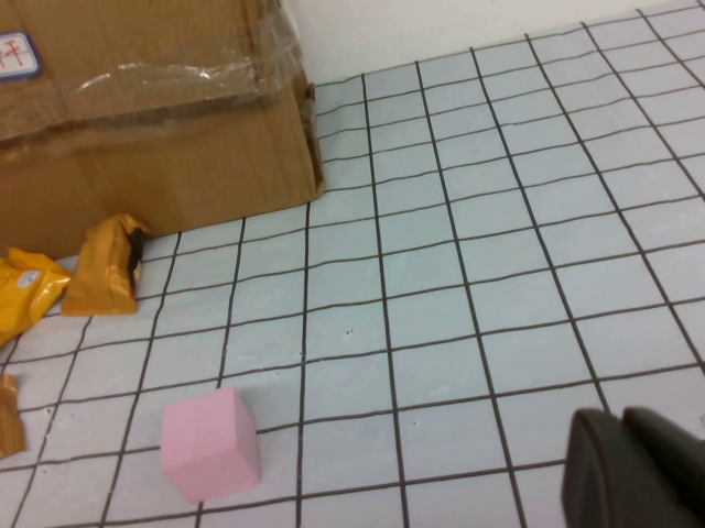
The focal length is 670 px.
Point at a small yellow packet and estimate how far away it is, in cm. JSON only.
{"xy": [101, 288], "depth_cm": 43.5}
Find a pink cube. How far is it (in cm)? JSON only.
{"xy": [209, 431], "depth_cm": 32.7}
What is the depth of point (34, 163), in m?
0.43
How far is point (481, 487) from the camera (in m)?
0.32
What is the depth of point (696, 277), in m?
0.39
